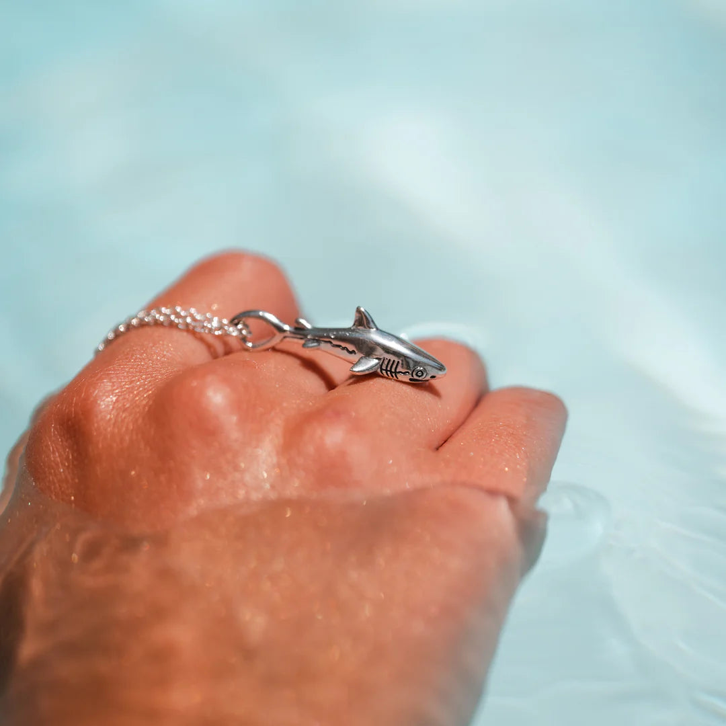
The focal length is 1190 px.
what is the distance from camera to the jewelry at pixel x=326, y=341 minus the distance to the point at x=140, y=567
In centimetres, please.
2.7 centimeters.
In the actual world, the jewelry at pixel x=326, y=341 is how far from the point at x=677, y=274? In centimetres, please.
Around 8.2 centimeters, point to point.
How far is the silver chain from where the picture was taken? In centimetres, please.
I'd estimate 17.6 centimeters.
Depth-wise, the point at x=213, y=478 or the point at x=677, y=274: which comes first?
The nearer one is the point at x=213, y=478.
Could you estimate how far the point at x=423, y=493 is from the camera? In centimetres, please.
About 14.9 centimeters.
